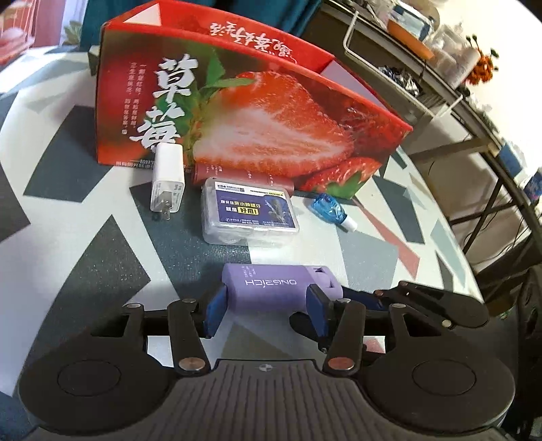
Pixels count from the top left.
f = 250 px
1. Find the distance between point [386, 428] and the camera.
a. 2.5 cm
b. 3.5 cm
b
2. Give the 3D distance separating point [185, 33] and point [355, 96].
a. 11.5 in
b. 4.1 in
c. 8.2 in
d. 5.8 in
d
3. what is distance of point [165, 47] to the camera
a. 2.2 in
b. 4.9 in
b
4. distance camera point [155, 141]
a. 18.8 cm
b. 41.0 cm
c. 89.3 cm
a
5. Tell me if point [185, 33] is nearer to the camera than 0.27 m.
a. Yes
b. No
a
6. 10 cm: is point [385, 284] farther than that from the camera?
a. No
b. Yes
b
